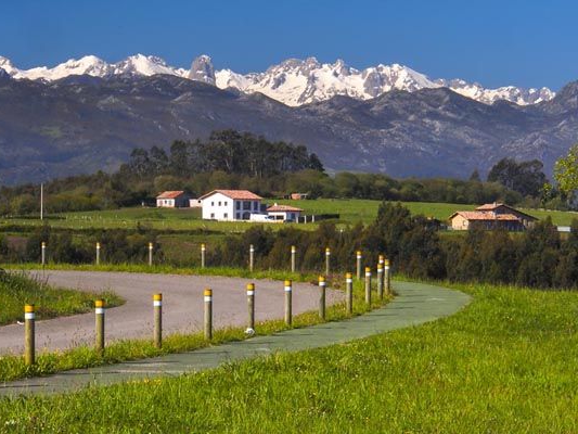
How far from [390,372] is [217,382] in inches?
88.7

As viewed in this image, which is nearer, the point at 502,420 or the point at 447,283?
the point at 502,420

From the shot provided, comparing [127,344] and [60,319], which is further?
[60,319]

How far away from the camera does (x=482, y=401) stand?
11.6 m

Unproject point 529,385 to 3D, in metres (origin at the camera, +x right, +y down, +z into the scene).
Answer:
(2.70, 1.89, 12.90)

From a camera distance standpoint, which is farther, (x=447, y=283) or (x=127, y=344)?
(x=447, y=283)

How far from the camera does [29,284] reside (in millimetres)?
27272

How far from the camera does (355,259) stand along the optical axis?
76323mm

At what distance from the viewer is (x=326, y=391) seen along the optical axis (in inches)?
481

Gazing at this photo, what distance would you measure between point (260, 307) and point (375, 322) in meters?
5.09

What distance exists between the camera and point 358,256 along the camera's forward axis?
35.3m

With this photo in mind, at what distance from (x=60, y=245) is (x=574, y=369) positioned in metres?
57.5

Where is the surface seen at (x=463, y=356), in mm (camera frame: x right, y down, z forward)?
(2333, 1863, 15387)

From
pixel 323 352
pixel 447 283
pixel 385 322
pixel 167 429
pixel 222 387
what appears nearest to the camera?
pixel 167 429

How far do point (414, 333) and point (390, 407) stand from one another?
713 cm

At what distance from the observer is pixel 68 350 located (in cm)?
1585

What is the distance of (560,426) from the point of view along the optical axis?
34.4ft

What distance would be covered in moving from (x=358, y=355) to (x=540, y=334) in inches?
185

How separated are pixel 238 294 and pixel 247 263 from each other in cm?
4658

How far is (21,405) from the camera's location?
1092 centimetres

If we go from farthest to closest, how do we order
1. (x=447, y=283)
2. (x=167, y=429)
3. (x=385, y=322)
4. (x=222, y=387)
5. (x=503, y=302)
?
(x=447, y=283) → (x=503, y=302) → (x=385, y=322) → (x=222, y=387) → (x=167, y=429)

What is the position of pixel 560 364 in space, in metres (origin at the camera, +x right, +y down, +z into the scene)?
(3.46, 1.88, 14.73)

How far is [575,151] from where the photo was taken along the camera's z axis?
37.7m
